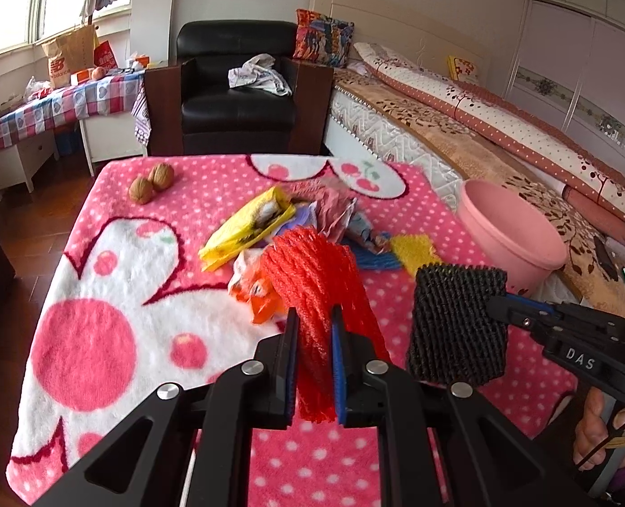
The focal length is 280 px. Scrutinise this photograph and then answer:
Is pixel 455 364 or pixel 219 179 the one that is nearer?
pixel 455 364

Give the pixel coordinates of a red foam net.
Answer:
(313, 262)

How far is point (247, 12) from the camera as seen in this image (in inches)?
49.68

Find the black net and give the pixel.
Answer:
(457,325)

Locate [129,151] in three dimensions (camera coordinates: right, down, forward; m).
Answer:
(-0.971, -0.527, 1.154)

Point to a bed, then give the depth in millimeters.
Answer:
(471, 127), 799 millimeters

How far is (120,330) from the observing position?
180 mm

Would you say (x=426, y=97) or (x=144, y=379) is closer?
(x=144, y=379)

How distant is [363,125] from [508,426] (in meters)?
1.16

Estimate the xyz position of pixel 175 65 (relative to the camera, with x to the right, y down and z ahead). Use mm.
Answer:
(-626, -848, 929)

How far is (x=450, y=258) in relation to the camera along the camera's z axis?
1.015 ft

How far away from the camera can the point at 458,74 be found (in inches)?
66.90

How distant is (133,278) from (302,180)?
25.5 centimetres

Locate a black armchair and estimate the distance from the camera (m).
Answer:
[236, 95], 1.158 m

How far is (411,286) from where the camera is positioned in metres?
0.27

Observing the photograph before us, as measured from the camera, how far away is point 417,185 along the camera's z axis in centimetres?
41.6

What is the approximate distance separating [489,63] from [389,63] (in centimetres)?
170.1

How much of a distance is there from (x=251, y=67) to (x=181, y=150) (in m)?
0.59

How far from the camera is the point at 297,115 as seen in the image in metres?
1.26

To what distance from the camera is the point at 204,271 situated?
0.23 m

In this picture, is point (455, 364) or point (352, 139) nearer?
point (455, 364)

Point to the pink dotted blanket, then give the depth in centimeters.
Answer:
(143, 308), 20.2 centimeters
